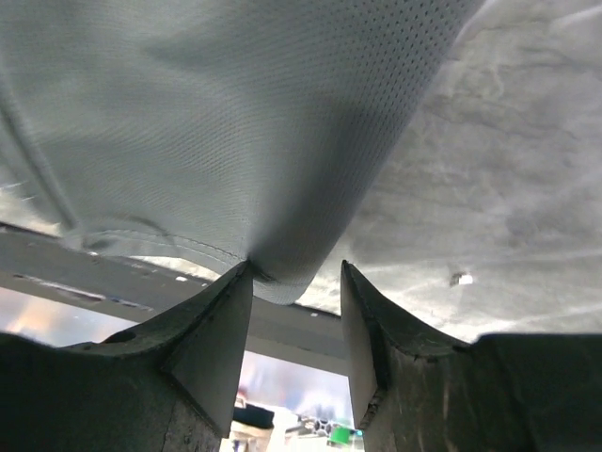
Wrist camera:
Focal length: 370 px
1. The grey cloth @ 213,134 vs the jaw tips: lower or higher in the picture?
higher
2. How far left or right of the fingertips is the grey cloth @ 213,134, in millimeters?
left: 22 millimeters
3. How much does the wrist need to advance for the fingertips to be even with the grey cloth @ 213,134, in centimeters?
0.5 centimeters
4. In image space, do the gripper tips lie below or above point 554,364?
above
